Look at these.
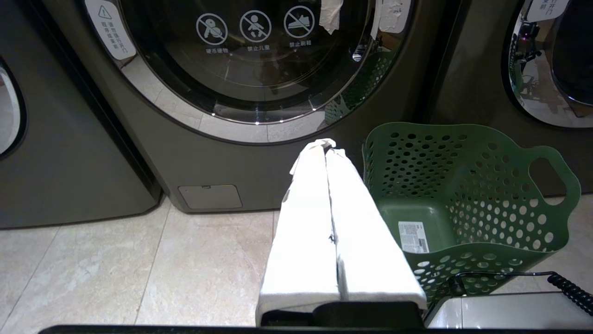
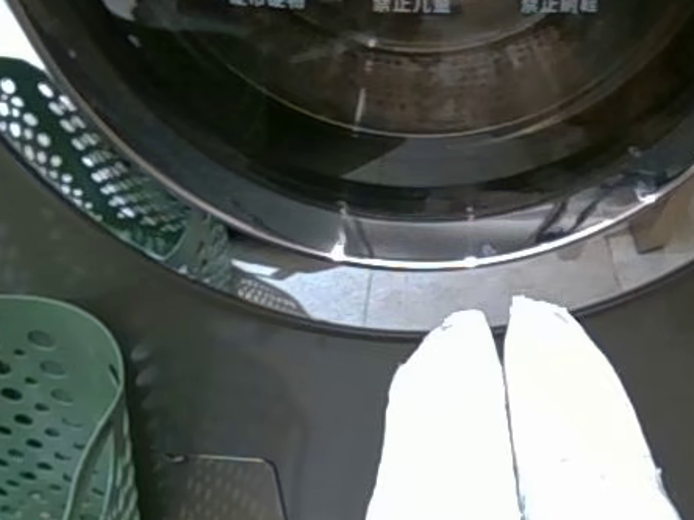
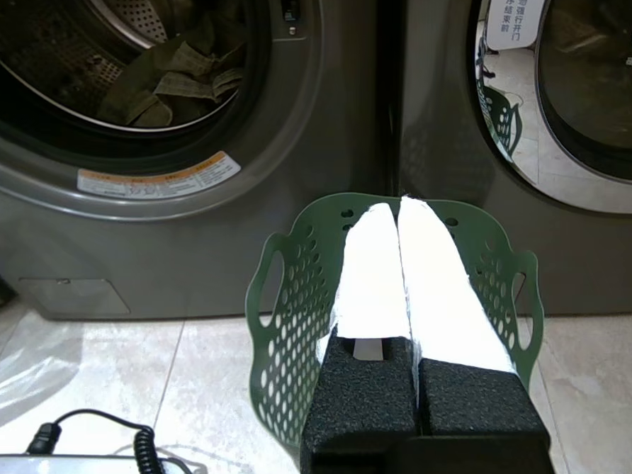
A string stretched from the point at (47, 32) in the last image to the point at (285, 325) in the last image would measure 69 cm.
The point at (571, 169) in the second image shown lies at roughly 58 cm from the camera.
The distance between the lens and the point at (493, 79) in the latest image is 49 cm.
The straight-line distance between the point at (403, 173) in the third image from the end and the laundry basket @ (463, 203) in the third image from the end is 17 cm.
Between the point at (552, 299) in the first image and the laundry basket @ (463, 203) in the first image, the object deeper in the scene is the laundry basket @ (463, 203) in the first image.
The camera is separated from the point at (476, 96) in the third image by 52 cm.
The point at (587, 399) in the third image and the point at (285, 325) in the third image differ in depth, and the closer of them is the point at (285, 325) in the third image.
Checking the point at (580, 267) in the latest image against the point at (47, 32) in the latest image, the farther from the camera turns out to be the point at (47, 32) in the latest image.
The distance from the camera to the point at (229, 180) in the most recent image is 67 cm.
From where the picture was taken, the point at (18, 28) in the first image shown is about 49 cm away.
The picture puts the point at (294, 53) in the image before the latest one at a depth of 55 cm.
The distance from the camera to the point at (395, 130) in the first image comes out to 70 cm.
